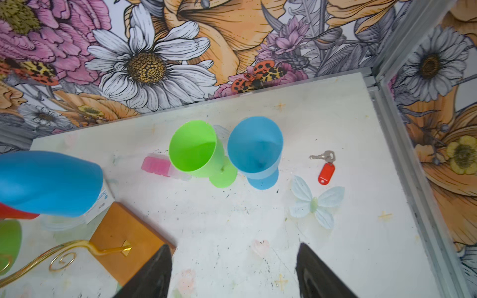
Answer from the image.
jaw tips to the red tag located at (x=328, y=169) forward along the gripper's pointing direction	24.9 centimetres
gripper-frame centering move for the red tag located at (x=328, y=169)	Right: 20.2 centimetres and down: 9.7 centimetres
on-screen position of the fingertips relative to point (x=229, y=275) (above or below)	Above
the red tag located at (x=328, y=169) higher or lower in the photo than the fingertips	Higher
